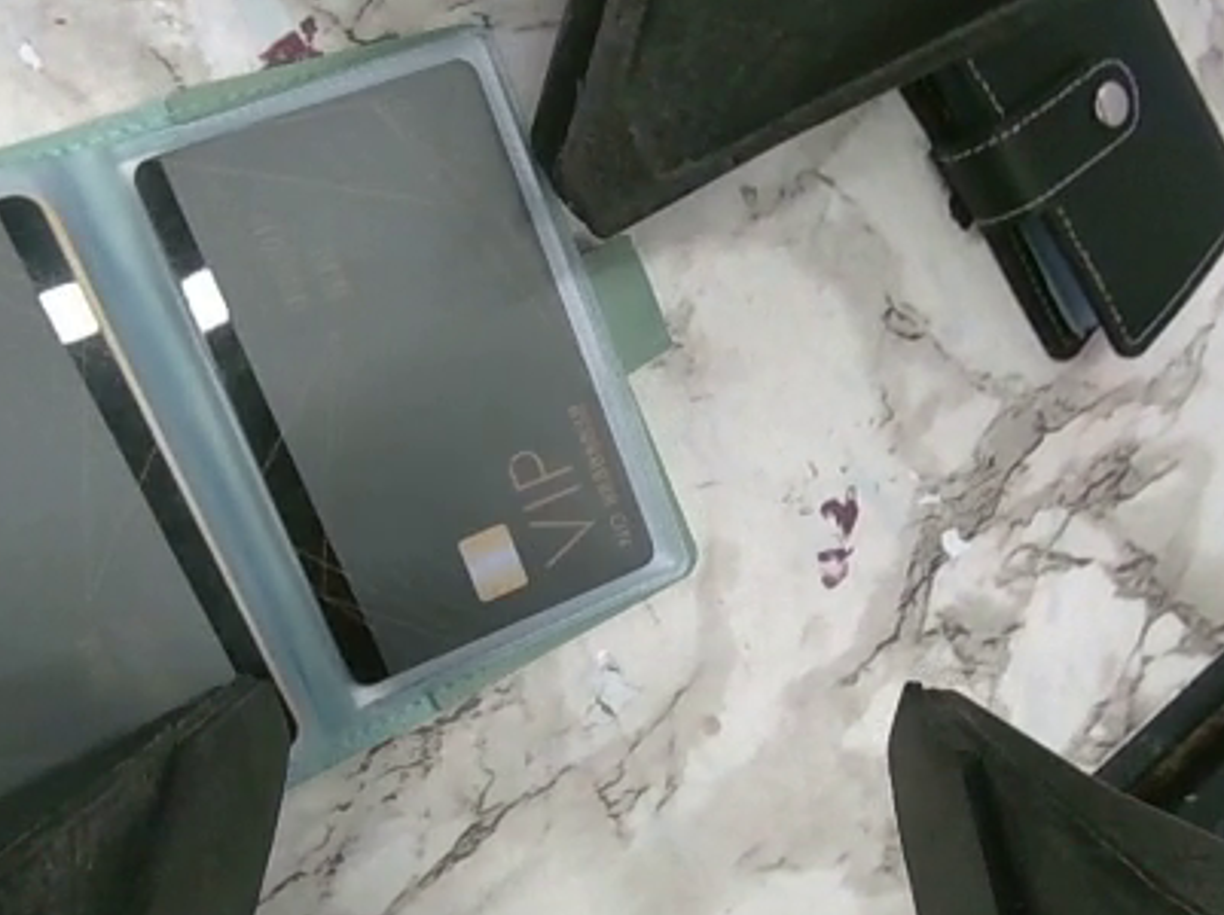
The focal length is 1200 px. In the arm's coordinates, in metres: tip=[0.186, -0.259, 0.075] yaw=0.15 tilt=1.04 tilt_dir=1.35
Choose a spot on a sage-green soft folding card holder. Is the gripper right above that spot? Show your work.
Sage-green soft folding card holder: at (120, 199)
Where the gripper would land: (435, 700)
Error right in the image ≈ -0.049 m
Error up in the image ≈ 0.071 m
Image right, in the arm's axes = (cos(yaw), sin(yaw)) = (cos(0.15), sin(0.15)) = (0.989, 0.149)
Image up, in the arm's axes = (-sin(yaw), cos(yaw)) = (-0.149, 0.989)
Move = error right × image right + error up × image up = -0.049 × (0.989, 0.149) + 0.071 × (-0.149, 0.989) = (-0.059, 0.063) m
Goal = tip + move = (0.186, -0.259) + (-0.059, 0.063) = (0.127, -0.196) m
Length of the move = √((-0.059)² + 0.063²) = 0.086 m
Lined up (within 0.02 m)? 0.086 ≥ 0.02, so no
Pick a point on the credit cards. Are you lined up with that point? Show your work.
Credit cards: at (401, 382)
Where the gripper would land: (435, 700)
Error right in the image ≈ -0.009 m
Error up in the image ≈ 0.049 m
Image right, in the arm's axes = (cos(yaw), sin(yaw)) = (cos(0.15), sin(0.15)) = (0.989, 0.149)
Image up, in the arm's axes = (-sin(yaw), cos(yaw)) = (-0.149, 0.989)
Move = error right × image right + error up × image up = -0.009 × (0.989, 0.149) + 0.049 × (-0.149, 0.989) = (-0.016, 0.047) m
Goal = tip + move = (0.186, -0.259) + (-0.016, 0.047) = (0.170, -0.212) m
Length of the move = √((-0.016)² + 0.047²) = 0.050 m
Lined up (within 0.02 m)? 0.050 ≥ 0.02, so no
